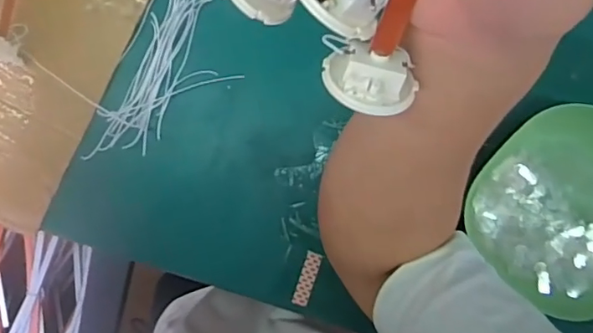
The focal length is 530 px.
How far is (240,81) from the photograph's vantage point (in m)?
0.430

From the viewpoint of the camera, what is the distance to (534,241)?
1.358 feet

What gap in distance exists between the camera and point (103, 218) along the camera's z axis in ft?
1.464

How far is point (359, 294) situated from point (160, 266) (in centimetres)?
17.9

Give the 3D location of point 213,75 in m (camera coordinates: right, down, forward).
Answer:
(-0.068, -0.074, 0.432)

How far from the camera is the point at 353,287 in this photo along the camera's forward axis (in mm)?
373

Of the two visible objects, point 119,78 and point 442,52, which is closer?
point 442,52

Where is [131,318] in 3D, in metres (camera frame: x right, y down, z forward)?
(-0.219, 0.202, 0.702)

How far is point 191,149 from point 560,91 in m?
0.301

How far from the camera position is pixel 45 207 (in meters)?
0.452

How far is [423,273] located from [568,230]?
155mm

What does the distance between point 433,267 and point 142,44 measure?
0.289 meters

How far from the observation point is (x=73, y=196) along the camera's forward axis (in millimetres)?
449

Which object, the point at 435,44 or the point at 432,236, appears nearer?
the point at 435,44

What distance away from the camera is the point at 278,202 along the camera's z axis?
43.5 cm

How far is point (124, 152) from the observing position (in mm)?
438

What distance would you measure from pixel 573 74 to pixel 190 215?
32.7 centimetres

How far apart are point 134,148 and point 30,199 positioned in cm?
10.4

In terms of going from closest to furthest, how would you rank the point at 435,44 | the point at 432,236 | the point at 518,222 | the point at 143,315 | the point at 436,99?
the point at 435,44 < the point at 436,99 < the point at 432,236 < the point at 518,222 < the point at 143,315

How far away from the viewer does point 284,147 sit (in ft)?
1.412

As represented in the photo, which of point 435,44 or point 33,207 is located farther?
point 33,207

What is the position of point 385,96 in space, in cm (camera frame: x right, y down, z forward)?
(3.5, -2.7, 20.7)

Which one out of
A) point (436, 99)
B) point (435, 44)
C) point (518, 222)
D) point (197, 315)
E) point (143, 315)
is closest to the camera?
point (435, 44)
